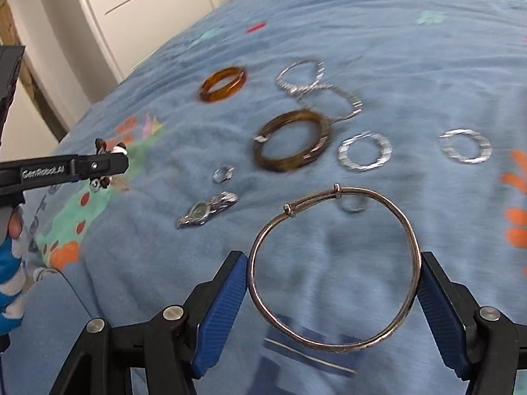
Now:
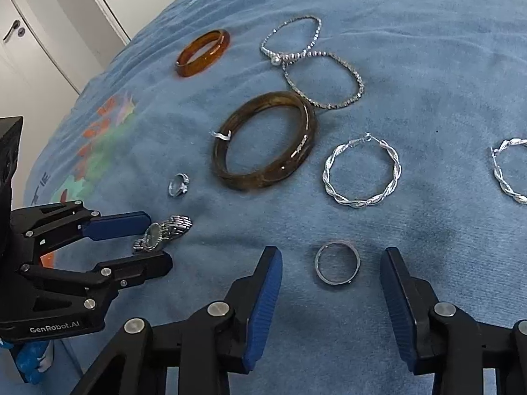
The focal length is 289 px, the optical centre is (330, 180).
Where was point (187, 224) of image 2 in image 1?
[234, 198]
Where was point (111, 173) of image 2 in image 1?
[147, 172]
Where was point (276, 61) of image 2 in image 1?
[292, 92]
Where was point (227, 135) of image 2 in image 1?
[266, 138]
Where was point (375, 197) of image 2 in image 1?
[375, 164]
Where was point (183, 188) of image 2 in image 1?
[228, 175]
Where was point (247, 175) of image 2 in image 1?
[286, 160]
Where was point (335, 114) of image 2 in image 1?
[343, 123]
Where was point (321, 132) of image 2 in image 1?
[335, 133]
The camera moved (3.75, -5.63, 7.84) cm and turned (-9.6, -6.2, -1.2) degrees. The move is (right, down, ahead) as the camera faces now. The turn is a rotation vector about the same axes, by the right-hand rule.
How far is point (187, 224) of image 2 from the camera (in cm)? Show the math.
Same point in image 1: (234, 198)
Lens distortion: too large to triangulate
Depth ≈ 16.7 cm
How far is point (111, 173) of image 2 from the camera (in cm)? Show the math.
Same point in image 1: (147, 172)
Lens distortion: too large to triangulate
Depth ≈ 23.0 cm
